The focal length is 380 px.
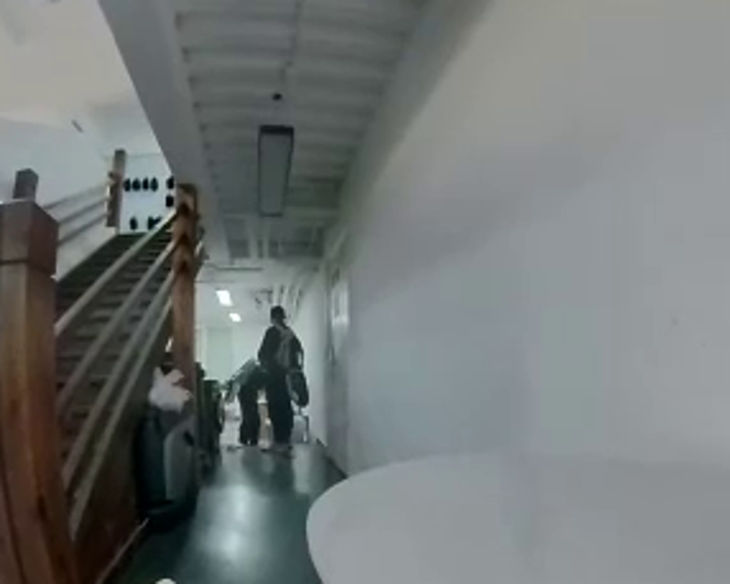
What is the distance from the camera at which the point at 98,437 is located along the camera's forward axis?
117.8 centimetres

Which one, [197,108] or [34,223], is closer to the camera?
[34,223]

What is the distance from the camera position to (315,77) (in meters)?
2.335

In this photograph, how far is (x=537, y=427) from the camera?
897mm

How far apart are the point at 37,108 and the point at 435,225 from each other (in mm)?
5275

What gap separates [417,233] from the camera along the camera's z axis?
1843mm

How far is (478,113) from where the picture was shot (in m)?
1.335

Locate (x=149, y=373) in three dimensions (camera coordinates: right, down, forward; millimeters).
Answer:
(-1308, 438, 2103)

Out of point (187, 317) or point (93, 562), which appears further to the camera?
point (187, 317)

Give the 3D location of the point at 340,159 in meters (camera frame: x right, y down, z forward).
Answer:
(-0.186, -1.092, 3.260)

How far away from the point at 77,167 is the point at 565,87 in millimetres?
4773

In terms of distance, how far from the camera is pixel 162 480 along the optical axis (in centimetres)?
177.8

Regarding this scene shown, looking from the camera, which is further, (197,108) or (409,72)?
(197,108)

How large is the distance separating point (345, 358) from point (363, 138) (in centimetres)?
172.9

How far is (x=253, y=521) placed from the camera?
1973 mm

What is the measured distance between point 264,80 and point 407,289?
5.091ft

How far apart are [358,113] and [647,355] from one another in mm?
2516

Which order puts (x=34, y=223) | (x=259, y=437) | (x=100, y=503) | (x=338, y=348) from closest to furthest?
(x=34, y=223)
(x=100, y=503)
(x=338, y=348)
(x=259, y=437)

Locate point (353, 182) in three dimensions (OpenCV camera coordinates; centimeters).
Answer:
(-8.6, -89.1, 323.6)

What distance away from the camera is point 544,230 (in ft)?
3.183

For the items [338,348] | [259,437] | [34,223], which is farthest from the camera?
[259,437]

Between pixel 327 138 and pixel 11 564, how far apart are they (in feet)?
10.041

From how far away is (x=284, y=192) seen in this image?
3048mm
